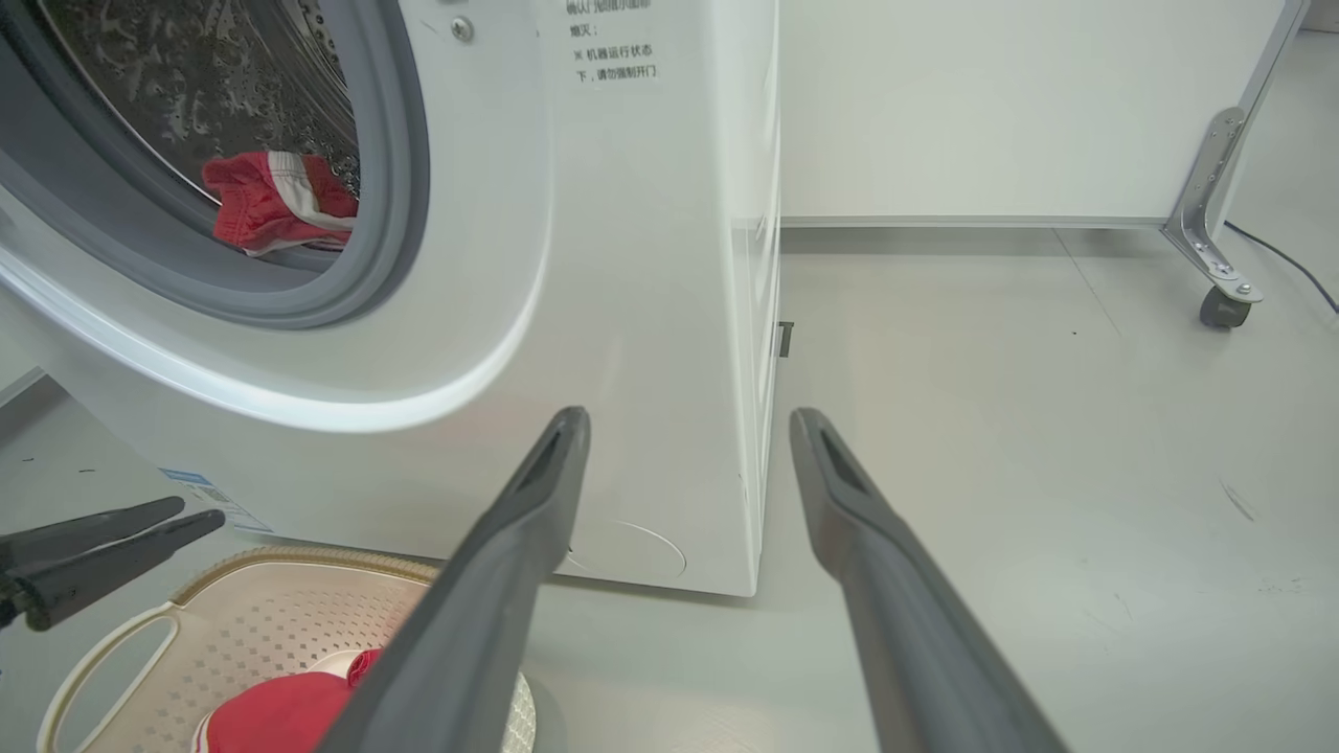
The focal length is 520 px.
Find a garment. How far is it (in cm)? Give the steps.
Location: (290, 207)
Opposite edges: (276, 152), (285, 245)
Size in the image = √((285 − 276)² + (245 − 152)²) = 93 px
Real size ≈ 6.0 cm
Depth = focal length × real size ÷ size in the image = 520 × 6.0 ÷ 93 = 33.5 cm
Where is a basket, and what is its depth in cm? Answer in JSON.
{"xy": [295, 605], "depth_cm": 39.2}
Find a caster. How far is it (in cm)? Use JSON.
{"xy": [1225, 312], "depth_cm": 61.0}
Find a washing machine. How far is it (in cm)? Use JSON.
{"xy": [332, 383], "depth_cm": 34.1}
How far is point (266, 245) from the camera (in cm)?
33.9
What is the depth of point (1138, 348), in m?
0.615
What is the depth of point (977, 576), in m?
0.434
